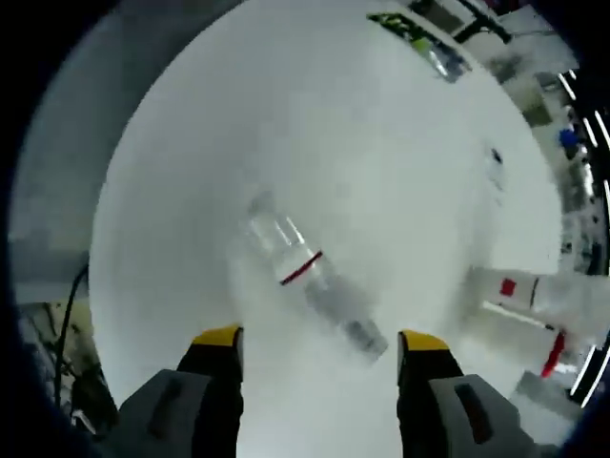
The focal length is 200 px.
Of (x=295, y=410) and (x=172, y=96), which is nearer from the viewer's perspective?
(x=172, y=96)

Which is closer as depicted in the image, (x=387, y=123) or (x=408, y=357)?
(x=408, y=357)

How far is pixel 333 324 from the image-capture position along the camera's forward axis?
13.3 centimetres

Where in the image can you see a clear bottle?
(307, 276)

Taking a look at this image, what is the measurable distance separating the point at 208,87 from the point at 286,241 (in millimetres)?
136

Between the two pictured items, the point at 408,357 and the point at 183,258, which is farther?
the point at 183,258

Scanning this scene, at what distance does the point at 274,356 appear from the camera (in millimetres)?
125

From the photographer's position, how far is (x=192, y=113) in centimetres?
10.4

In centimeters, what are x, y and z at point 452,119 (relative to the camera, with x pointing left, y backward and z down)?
(-14.9, -15.8, -13.3)

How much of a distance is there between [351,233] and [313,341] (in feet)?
0.263

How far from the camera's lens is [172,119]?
0.100 meters

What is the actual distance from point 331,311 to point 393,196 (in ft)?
0.308

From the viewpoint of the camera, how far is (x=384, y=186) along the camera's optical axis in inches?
5.43

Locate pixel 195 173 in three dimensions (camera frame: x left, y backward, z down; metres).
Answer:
(0.079, -0.109, -0.043)

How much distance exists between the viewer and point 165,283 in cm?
10.6

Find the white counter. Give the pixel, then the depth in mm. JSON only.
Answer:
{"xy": [286, 114], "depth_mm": 120}

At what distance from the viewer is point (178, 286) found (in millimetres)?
109

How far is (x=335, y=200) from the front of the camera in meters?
0.130

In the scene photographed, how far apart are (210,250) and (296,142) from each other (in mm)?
89
